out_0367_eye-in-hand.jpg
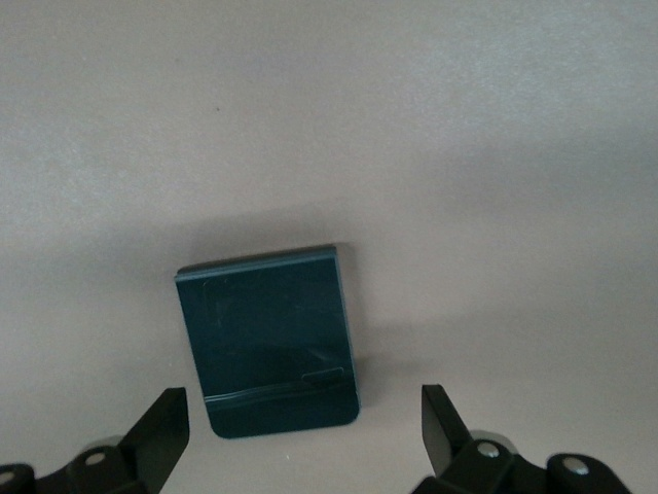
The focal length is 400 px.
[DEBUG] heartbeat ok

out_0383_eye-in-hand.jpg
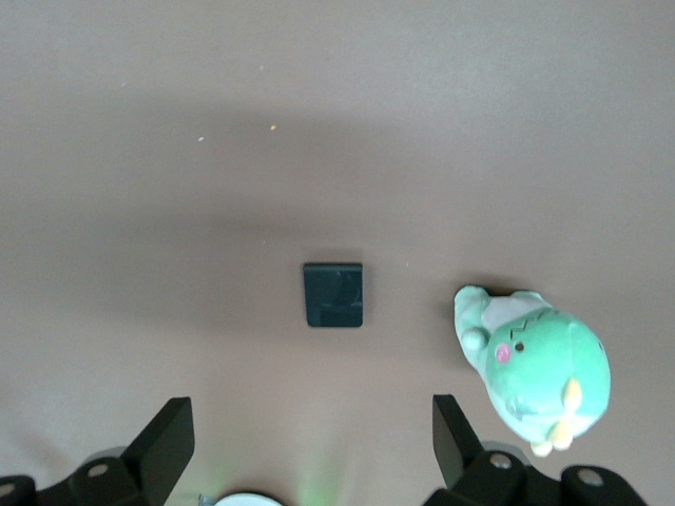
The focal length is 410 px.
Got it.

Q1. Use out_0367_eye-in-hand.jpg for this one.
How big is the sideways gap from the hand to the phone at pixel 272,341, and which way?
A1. Left 1.4 cm

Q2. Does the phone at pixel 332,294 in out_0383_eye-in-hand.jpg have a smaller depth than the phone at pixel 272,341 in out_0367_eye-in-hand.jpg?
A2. No

